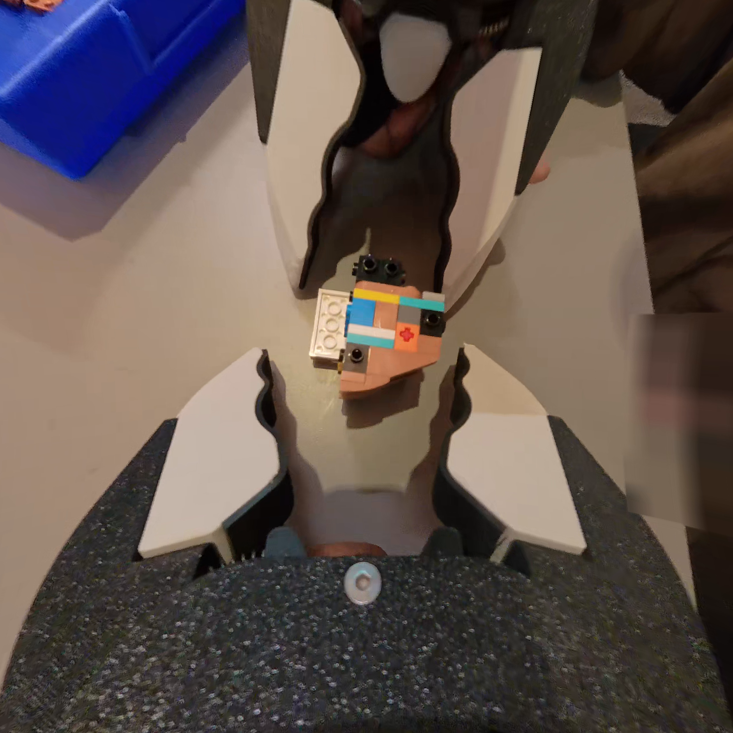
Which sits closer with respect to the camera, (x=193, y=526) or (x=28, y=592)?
(x=193, y=526)

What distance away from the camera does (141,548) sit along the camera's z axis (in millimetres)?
58

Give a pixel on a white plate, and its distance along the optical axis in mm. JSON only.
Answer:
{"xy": [330, 331], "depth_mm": 141}

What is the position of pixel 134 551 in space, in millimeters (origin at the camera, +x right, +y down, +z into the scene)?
(-43, 34, 58)

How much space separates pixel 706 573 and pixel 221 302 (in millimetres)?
284

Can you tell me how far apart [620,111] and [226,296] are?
0.899ft

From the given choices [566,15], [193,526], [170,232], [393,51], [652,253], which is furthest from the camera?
[652,253]

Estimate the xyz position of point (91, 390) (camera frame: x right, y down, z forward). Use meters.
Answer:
(-0.122, 0.011, 0.139)

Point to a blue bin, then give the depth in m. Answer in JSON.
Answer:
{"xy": [73, 76], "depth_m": 0.124}

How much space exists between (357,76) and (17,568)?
0.22m

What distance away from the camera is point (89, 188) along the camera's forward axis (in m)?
0.16

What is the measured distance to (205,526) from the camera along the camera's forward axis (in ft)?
0.20

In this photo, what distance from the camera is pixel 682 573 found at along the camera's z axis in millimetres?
144

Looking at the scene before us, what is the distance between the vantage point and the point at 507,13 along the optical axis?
0.10 m

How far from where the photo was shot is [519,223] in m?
0.18

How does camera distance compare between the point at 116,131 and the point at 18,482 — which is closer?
the point at 18,482

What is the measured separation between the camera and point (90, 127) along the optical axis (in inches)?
5.46

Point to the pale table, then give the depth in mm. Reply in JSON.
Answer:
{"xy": [133, 318], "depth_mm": 148}

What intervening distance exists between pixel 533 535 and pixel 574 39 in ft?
0.46

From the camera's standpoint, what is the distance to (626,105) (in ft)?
0.72
